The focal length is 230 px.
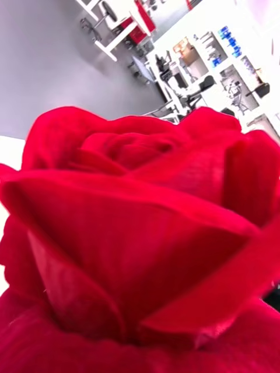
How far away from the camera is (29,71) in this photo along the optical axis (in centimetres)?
203.4

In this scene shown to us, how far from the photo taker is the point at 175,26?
536.8cm

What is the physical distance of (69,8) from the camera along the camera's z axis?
3530mm

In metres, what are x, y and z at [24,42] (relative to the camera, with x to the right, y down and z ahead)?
(-1.100, -1.391, 2.172)

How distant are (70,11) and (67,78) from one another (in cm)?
187.8

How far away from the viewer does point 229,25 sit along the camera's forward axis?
5027 mm

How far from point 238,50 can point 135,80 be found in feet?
8.052

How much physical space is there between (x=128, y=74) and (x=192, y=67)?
1745 mm

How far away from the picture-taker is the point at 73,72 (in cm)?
269.3

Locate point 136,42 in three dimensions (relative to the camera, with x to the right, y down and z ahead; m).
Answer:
(-0.060, -3.386, 5.328)

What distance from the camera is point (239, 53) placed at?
503.0cm

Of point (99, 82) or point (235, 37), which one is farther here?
point (235, 37)

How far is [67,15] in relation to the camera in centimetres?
337.5

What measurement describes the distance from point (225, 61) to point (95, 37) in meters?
3.000

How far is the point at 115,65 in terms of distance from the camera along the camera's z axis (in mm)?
4097

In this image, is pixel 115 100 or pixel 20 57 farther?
pixel 115 100
